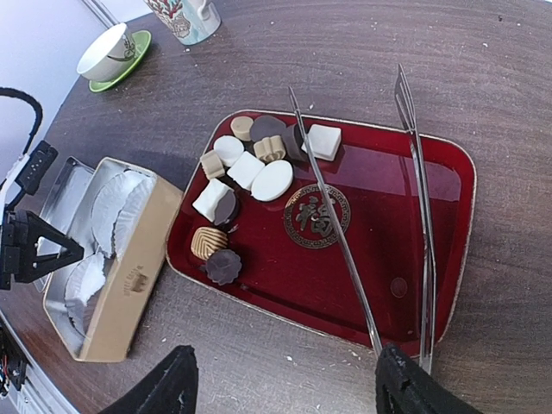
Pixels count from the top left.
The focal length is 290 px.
- Which half of the frame is the worse place to drop a tool that must not touch the part of the box at <133, 273>, right or left?
- Left
- Does hugging the left side of the frame give more or less clearance from the box at <133, 273> than hugging the right side?
- Less
